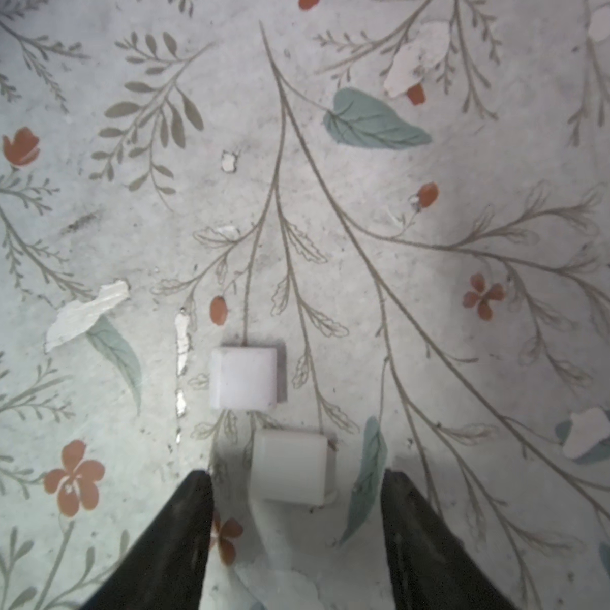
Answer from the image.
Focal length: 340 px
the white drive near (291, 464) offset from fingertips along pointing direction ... 0.007 metres
